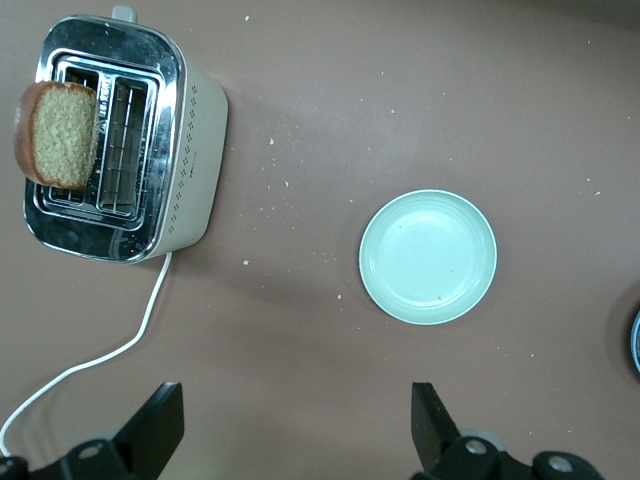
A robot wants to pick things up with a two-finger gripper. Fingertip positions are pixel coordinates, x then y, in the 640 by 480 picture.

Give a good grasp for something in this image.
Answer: [[357, 260], [417, 263]]

